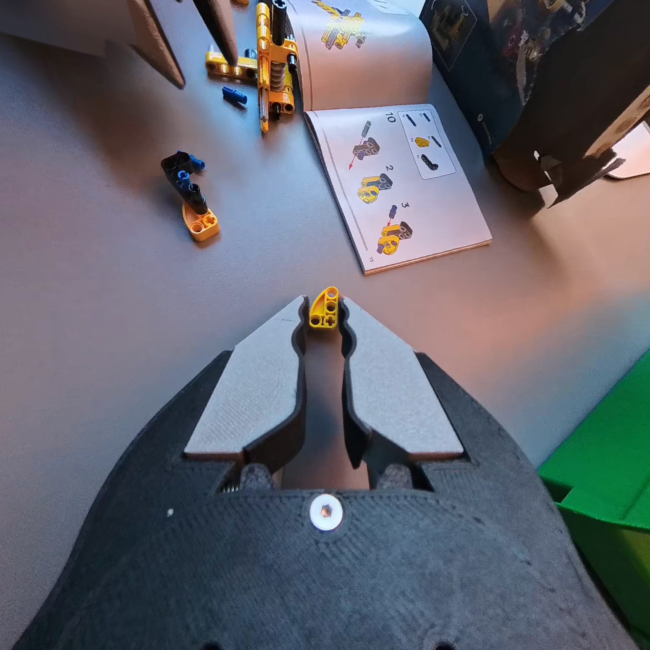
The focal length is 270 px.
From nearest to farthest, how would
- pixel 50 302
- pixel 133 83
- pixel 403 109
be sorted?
pixel 50 302
pixel 133 83
pixel 403 109

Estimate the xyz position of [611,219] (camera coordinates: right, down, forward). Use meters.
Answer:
(0.240, -0.088, 0.228)

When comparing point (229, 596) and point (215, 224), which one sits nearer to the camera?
point (229, 596)

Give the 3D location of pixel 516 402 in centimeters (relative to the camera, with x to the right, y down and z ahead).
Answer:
(11.8, 4.8, 16.8)

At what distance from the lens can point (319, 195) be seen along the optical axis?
0.17 meters

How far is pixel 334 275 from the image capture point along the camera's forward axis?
16.3 centimetres

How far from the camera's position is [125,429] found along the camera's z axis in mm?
123

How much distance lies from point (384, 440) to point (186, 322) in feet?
0.38

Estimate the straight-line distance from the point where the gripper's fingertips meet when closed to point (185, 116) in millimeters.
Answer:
142

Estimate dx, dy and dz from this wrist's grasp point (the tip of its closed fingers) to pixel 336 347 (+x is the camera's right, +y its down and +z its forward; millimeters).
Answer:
(7, 27, 0)

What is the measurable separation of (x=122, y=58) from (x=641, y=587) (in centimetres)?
37.1

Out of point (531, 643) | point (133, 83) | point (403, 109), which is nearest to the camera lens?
point (531, 643)

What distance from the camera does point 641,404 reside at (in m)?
0.16

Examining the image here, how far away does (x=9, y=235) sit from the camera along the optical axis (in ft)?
0.43

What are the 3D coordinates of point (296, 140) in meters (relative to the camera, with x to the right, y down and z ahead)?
(-0.019, -0.122, 0.181)

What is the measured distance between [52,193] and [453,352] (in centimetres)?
23.6

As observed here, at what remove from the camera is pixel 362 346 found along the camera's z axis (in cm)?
9.8

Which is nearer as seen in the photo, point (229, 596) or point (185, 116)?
point (229, 596)

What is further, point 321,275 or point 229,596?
point 321,275

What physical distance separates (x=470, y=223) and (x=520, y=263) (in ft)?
0.15

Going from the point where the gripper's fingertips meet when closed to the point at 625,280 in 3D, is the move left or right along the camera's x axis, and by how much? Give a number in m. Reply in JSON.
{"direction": "right", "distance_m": 0.237}

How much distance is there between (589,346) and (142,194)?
0.988 ft

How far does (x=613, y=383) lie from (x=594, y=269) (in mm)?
86

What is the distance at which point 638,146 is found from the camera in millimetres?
257

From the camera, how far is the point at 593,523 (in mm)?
114

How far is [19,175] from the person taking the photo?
0.14 meters

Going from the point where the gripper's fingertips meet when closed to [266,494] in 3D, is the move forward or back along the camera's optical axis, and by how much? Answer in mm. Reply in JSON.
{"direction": "back", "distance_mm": 100}
